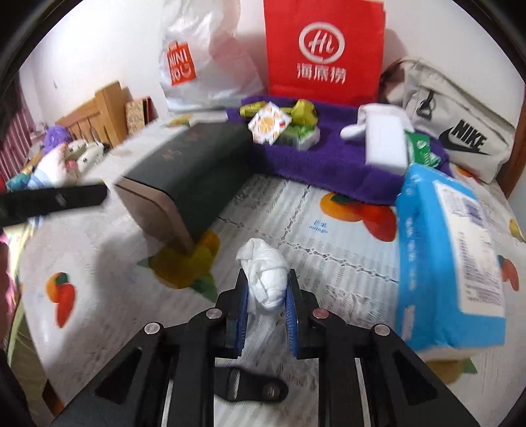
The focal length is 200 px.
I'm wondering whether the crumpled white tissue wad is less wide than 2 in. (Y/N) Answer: Y.
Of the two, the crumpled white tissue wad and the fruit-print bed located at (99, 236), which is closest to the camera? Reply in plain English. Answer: Between the crumpled white tissue wad and the fruit-print bed, the lens is nearest to the crumpled white tissue wad.
